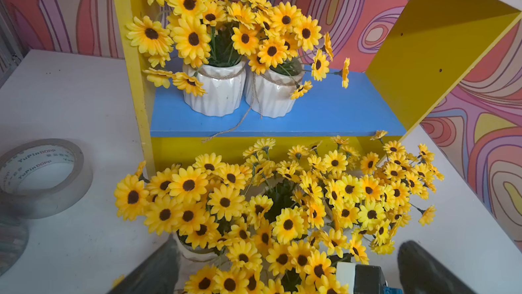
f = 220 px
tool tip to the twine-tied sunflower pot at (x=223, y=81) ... 25 cm
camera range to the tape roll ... 29 cm
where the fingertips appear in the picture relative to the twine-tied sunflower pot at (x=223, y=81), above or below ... below
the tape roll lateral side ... left
